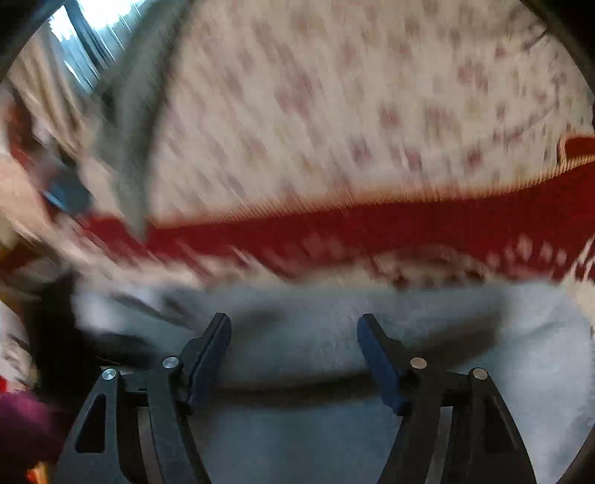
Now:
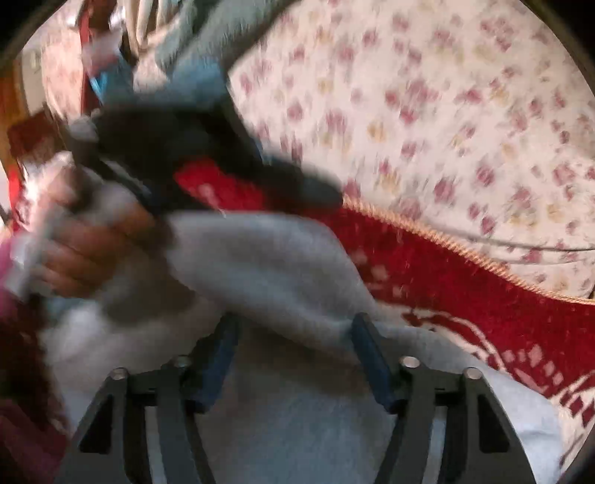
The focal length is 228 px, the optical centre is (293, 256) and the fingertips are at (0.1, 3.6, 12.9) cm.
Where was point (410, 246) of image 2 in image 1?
[357, 213]
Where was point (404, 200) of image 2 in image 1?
[333, 180]
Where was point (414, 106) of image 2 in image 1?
[304, 95]
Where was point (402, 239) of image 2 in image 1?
[349, 214]
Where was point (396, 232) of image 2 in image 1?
[342, 212]
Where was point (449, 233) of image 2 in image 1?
[385, 185]
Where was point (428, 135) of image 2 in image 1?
[326, 113]
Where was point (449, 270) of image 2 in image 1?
[400, 215]
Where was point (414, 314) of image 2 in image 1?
[375, 264]
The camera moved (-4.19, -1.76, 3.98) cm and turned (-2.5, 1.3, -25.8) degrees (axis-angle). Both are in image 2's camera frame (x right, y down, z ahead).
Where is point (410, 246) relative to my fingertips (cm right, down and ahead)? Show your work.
Same point in image 1: (357, 213)
Lens distortion: too large to triangulate
Estimated depth ~ 23.4 cm
Right of the camera ~ 13.2 cm
Down from the camera ~ -1.1 cm
From the fingertips = (right, down, depth) - fingertips = (13.2, -1.1, 23.4) - (0.1, 3.6, 12.9) = (13.1, -4.7, 10.5) cm
Between the fingers? no
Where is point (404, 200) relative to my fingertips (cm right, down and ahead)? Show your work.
Same point in image 1: (333, 180)
Lens distortion: too large to triangulate
Estimated depth ~ 23.4 cm
Right of the camera ~ 12.7 cm
Down from the camera ~ -6.4 cm
From the fingertips = (right, down, depth) - fingertips = (12.7, -6.4, 23.4) - (0.1, 3.6, 12.9) = (12.6, -10.0, 10.5) cm
Between the fingers? no
